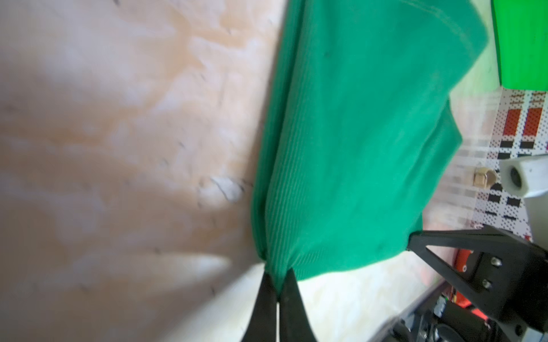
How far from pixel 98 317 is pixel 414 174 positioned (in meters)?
0.23

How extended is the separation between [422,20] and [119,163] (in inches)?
6.86

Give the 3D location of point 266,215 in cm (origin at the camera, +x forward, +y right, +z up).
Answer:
(9.7, -0.5, -2.2)

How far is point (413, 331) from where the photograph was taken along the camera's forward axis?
0.30m

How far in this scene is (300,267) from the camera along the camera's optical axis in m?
0.12

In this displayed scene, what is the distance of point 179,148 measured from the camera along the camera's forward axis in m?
0.07

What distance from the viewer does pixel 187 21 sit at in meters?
0.07

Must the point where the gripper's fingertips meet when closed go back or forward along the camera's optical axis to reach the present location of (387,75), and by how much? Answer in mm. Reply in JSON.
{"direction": "forward", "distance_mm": 20}

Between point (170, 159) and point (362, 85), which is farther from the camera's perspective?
point (362, 85)

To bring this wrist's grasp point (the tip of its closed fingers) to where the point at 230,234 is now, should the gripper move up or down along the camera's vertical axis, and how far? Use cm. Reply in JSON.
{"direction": "up", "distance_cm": 2.1}

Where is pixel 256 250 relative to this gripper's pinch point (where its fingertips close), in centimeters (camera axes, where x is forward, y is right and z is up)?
(1.0, -1.0, 1.0)

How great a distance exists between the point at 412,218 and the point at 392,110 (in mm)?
128

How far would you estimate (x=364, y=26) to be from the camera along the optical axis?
0.10 m

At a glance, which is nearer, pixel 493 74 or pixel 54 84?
pixel 54 84

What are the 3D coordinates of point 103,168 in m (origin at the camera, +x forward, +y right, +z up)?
(0.063, -0.057, 0.000)

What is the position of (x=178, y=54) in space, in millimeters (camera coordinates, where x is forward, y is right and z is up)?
(70, -36, 39)

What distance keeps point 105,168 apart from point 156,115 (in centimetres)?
2.3

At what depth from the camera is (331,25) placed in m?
0.10

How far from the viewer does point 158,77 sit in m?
0.07

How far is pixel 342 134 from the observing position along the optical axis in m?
0.10

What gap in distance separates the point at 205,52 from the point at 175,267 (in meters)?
0.08

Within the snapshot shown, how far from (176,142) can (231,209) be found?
0.123 feet

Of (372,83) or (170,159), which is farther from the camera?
(372,83)

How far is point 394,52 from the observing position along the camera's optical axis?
0.371ft

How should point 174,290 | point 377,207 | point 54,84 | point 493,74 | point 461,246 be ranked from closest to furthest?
point 54,84 < point 174,290 < point 377,207 < point 461,246 < point 493,74

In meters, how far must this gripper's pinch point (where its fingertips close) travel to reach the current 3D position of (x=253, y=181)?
0.05

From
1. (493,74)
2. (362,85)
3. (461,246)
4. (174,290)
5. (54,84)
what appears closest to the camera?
(54,84)
